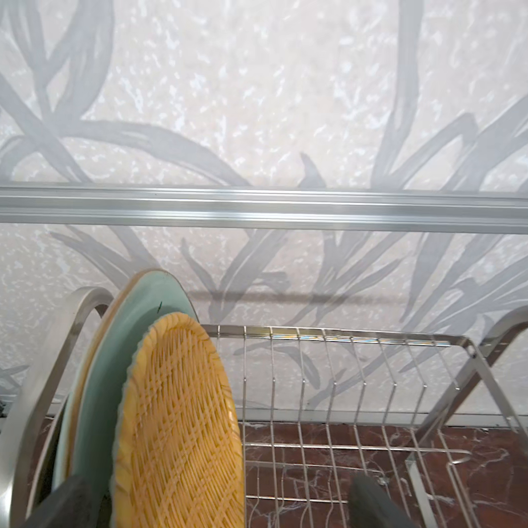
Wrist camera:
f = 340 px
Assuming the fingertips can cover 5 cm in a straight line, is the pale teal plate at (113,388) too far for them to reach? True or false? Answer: true
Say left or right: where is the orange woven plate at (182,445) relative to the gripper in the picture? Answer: left
